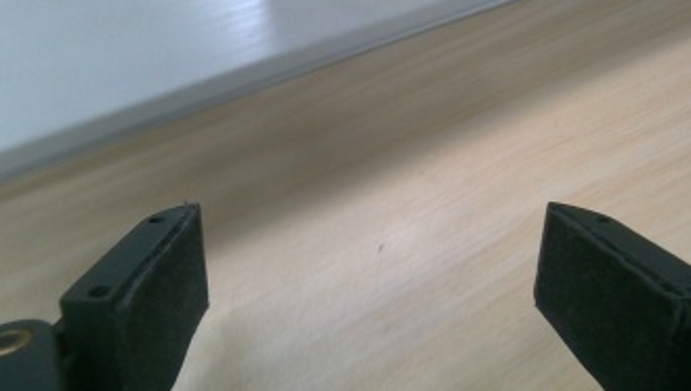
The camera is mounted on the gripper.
Please report the distance between the lens and the surface at x=280, y=68. Answer in metres. No need to be exact.
Answer: 0.16
Give an estimate of the distance between the surface at x=303, y=104 and the surface at x=393, y=307. Answer in metres. No need to be exact.
Answer: 0.08
The surface at x=654, y=301 closer than 0.029 m to the lens?
Answer: no
What's the distance from my viewpoint to the surface at x=158, y=85, in metres? No need to be exact.
Answer: 0.14
What's the camera's distance to the surface at x=303, y=104, in metres? No need to be exact.
Answer: 0.17
The surface at x=17, y=192 nearer to the lens than the surface at x=433, y=118?
Answer: yes
